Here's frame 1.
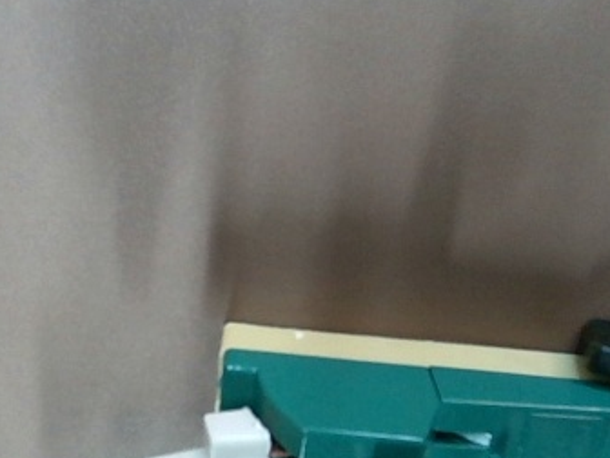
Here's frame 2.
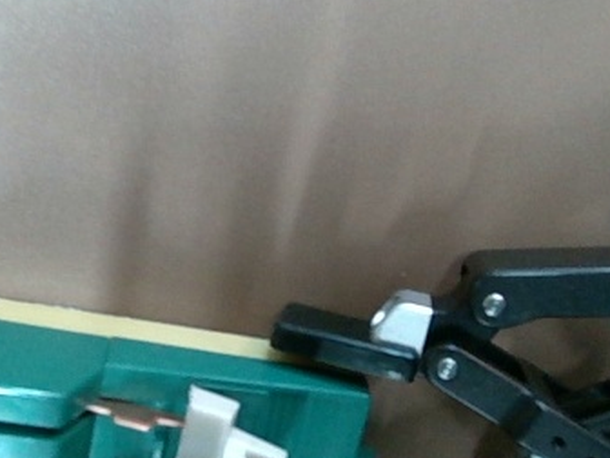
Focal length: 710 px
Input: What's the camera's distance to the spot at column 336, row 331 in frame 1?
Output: 19.5 centimetres
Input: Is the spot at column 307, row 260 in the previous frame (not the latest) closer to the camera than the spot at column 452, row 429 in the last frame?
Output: yes
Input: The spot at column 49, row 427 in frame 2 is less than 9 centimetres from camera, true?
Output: no
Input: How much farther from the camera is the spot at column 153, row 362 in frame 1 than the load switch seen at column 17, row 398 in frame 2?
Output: 5.2 centimetres
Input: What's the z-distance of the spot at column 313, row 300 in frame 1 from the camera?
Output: 19.2 centimetres
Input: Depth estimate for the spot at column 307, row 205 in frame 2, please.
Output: 19.6 centimetres
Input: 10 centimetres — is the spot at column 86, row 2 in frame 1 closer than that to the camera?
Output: no
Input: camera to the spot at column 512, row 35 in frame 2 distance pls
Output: 19.7 centimetres
